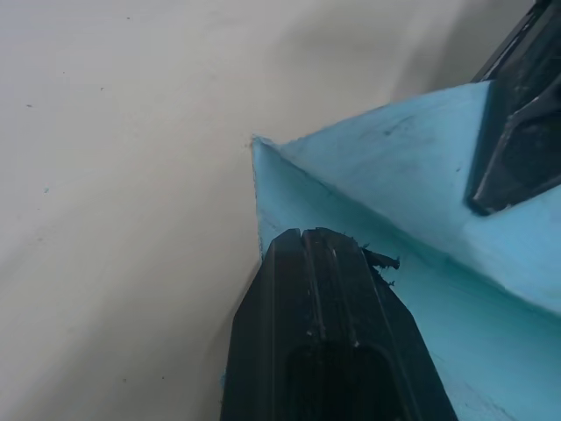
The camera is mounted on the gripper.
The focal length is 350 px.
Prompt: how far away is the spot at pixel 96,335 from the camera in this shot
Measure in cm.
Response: approximately 10.4 cm

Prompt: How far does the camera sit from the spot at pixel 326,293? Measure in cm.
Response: approximately 6.2 cm

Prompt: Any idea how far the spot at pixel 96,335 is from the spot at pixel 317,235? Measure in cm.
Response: approximately 7.7 cm

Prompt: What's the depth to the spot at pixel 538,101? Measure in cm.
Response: approximately 7.3 cm

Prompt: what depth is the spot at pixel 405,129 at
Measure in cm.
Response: approximately 7.9 cm

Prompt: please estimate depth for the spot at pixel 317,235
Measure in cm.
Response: approximately 7.7 cm

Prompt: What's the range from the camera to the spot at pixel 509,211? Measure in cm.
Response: approximately 7.4 cm

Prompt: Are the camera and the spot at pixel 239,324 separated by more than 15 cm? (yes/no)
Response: no

